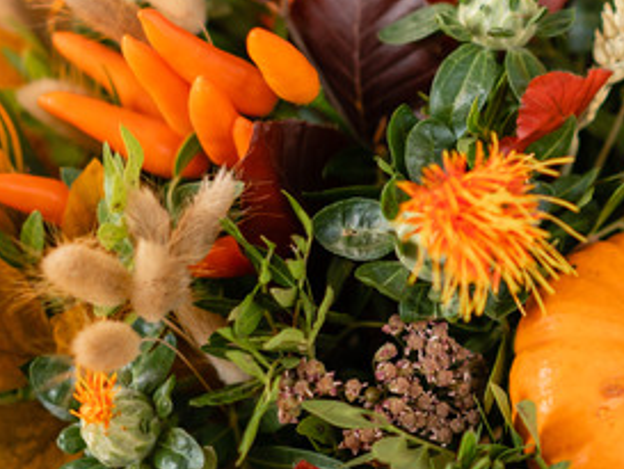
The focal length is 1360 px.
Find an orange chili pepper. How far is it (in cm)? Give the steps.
Location: (113, 126)
Endpoints: (40, 94), (204, 168)
Apparent span = √((204 − 40)² + (168 − 94)²) = 180 px
Physical span ≈ 4.9 cm
Depth = focal length × physical span / apparent span = 1360 × 4.9 / 180 = 37.0 cm
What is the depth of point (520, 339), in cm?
36.5
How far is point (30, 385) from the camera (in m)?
0.380
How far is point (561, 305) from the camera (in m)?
0.359
